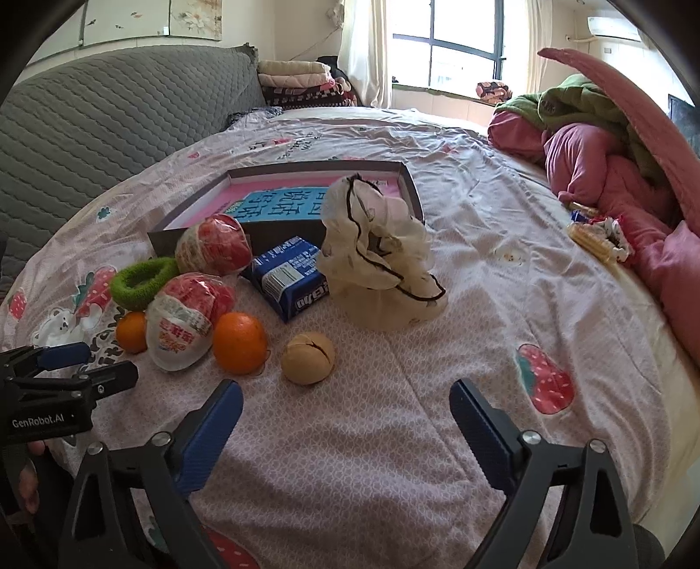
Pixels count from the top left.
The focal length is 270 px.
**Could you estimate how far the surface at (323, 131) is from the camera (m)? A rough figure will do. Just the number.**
0.67

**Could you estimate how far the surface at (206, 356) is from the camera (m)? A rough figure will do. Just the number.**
0.17

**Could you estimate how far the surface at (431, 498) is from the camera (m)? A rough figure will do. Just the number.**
0.10

